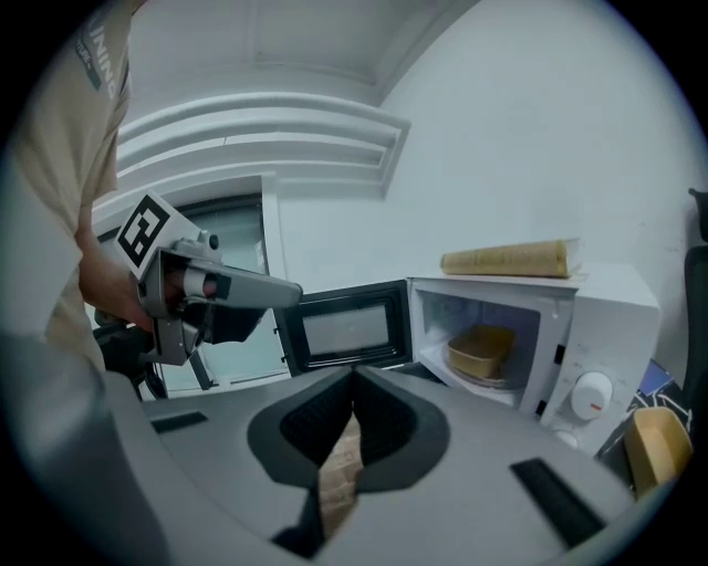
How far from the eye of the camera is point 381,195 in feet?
4.589

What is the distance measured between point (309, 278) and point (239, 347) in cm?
96.0

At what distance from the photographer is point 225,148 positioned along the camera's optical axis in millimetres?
841

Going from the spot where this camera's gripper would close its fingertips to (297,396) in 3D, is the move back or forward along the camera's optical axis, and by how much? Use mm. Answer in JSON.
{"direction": "back", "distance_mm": 39}

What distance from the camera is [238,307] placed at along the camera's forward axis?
0.129 metres

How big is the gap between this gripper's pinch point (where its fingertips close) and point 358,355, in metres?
0.359

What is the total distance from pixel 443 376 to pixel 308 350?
0.340m

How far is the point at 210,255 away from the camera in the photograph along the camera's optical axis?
146 millimetres

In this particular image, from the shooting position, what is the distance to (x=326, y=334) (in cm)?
42.4

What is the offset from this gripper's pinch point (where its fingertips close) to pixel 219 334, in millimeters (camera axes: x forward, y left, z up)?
(51, 152, -7)

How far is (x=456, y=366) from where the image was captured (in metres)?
0.303

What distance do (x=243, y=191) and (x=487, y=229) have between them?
1.735 meters

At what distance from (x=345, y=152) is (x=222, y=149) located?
99.2cm

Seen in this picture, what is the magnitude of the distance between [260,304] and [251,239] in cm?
148.4

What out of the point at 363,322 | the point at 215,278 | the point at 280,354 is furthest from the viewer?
the point at 280,354

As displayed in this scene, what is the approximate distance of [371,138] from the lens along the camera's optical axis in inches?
41.95

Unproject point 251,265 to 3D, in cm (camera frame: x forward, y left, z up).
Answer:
(131.7, 91.6, 14.9)

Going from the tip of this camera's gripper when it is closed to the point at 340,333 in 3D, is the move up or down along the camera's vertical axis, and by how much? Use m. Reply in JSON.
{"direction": "down", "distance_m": 0.080}

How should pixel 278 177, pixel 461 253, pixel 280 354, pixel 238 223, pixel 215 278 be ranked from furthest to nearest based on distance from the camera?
pixel 280 354, pixel 238 223, pixel 278 177, pixel 461 253, pixel 215 278

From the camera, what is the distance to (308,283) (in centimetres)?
122.5

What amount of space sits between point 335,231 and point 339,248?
0.136 m

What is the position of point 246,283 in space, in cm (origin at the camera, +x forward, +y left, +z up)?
(12.9, 9.5, -0.1)

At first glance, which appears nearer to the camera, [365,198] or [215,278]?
[215,278]

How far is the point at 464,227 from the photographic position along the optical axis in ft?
2.544

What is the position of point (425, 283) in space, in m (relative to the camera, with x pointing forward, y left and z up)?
(0.351, -0.152, -0.002)

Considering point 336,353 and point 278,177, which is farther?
point 278,177
